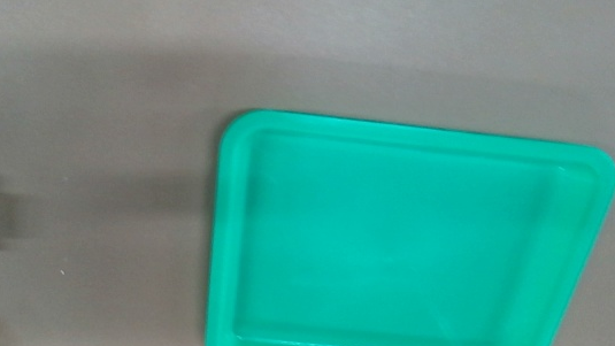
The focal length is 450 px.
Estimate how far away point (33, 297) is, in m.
0.446
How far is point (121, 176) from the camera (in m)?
0.398
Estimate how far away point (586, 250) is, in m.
0.387
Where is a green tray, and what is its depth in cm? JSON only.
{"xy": [420, 252], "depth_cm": 42.1}
